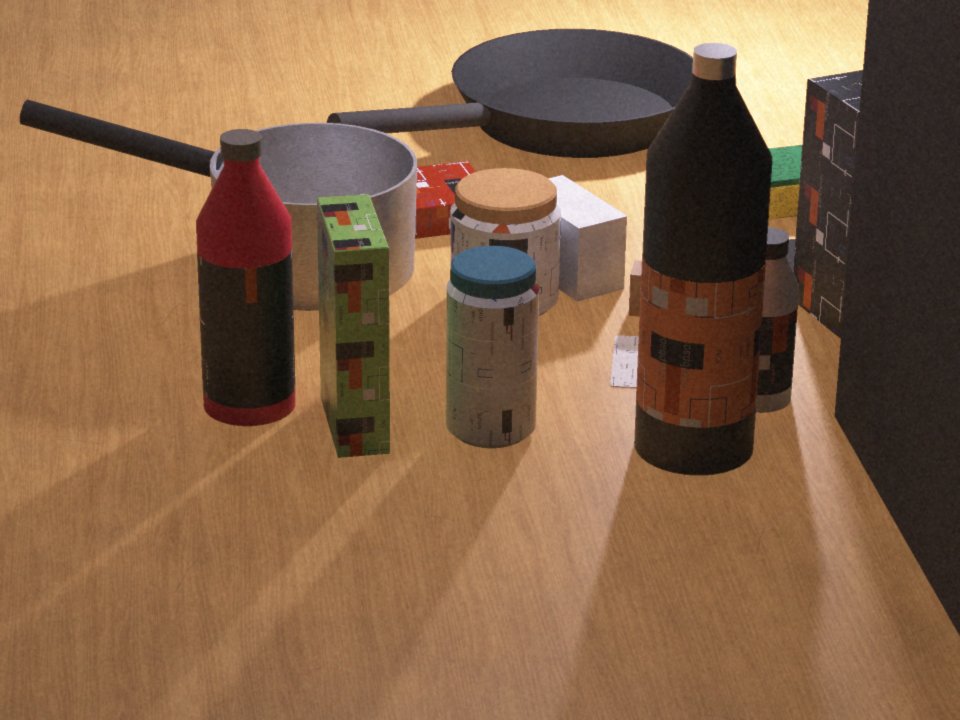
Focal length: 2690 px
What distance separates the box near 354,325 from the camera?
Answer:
Close to 1.9 m.
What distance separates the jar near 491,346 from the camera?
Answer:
Close to 1.9 m.
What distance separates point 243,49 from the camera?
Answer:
Close to 2.7 m.
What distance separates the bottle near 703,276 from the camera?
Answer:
Close to 1.9 m.
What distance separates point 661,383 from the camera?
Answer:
Close to 1.9 m.
